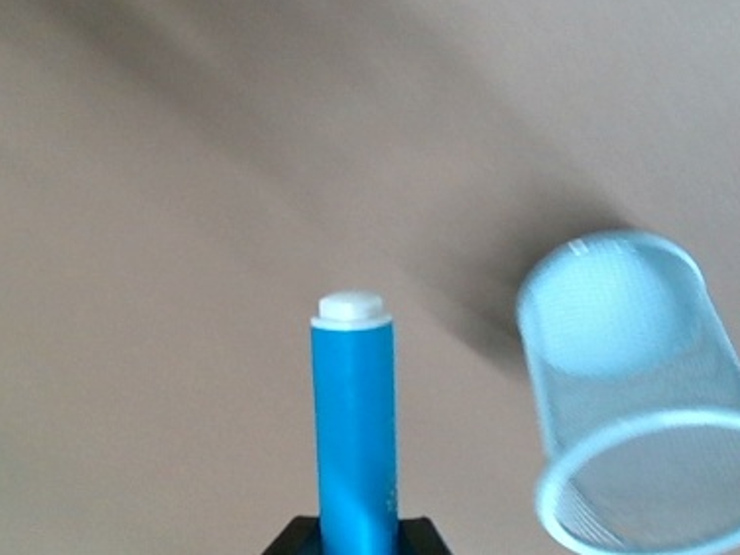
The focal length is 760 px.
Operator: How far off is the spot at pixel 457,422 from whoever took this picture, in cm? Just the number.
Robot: 37.4
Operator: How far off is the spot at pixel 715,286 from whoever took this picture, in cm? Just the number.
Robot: 31.6
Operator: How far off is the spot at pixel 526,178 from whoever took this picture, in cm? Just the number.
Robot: 28.7
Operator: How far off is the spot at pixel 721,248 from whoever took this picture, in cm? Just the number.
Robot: 30.3
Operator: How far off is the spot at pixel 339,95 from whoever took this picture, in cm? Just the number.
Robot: 27.0
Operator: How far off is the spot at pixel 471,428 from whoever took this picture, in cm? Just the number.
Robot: 37.7
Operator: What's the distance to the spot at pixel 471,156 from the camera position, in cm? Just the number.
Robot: 28.3
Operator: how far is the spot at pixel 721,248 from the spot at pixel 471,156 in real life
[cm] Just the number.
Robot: 11.3
